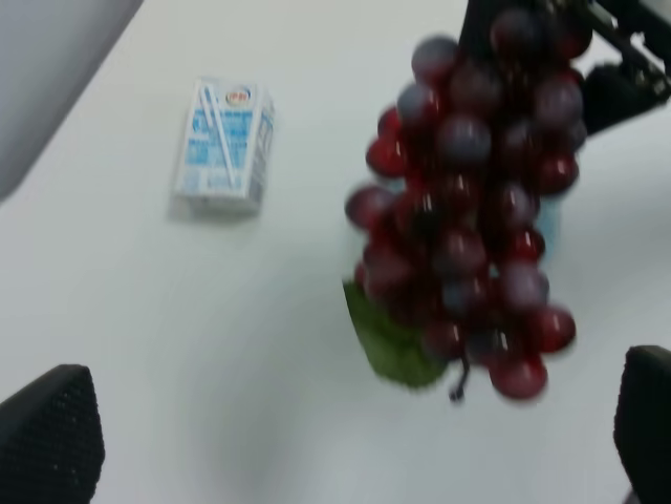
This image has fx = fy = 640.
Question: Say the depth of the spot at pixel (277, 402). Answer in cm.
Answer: Roughly 50.6 centimeters from the viewpoint.

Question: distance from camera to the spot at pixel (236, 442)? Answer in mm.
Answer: Somewhere near 505 millimeters.

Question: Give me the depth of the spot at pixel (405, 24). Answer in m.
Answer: Around 0.561 meters.

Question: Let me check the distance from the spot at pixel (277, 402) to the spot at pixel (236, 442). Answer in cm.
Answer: Roughly 4.4 centimeters in a straight line.

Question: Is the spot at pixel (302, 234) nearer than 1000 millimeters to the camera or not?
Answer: yes

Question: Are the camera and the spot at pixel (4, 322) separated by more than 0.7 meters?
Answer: no

